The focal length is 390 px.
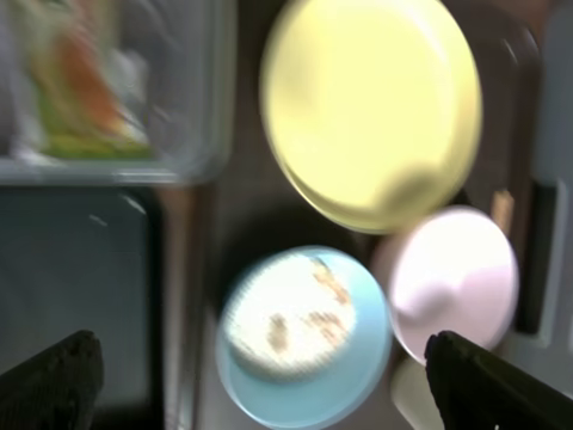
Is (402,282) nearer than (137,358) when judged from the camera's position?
No

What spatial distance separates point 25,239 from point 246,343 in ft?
0.520

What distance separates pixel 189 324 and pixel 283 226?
97mm

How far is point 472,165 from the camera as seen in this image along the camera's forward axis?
0.354m

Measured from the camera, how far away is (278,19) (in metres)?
0.271

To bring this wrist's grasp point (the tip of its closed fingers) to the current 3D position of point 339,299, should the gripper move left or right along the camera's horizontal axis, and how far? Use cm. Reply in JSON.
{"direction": "right", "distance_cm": 4.6}

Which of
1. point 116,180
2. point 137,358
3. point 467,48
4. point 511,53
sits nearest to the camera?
point 116,180

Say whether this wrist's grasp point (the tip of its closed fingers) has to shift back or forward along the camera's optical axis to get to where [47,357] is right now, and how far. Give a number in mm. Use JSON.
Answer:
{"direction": "back", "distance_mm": 22}

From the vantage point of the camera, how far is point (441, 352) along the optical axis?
9.5 centimetres

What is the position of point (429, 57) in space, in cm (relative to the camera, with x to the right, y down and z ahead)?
(11.3, -12.5, 31.4)

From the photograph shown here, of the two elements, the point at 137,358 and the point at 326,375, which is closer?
the point at 137,358

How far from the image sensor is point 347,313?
296 mm

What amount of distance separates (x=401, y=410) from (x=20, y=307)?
0.312 metres

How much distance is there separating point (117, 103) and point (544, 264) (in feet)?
1.243

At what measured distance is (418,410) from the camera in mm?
329

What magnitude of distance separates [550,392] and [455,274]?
0.965 ft

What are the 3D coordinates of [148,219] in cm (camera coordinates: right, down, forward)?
(-9.1, 0.3, 25.1)

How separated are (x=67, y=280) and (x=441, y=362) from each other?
22.4cm

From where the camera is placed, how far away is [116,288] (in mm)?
247

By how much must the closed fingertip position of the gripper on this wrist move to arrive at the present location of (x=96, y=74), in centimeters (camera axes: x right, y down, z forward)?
(-8.5, -10.2, 8.7)

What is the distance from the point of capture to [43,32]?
0.557 feet

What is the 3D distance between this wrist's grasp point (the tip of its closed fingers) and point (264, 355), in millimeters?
197

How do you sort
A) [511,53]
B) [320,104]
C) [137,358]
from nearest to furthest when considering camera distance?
[137,358] < [320,104] < [511,53]

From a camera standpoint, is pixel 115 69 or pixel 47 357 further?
pixel 115 69

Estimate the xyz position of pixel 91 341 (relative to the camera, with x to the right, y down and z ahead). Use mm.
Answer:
(-46, 30, 89)

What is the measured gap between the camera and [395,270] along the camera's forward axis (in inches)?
10.67

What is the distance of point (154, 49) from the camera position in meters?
0.240
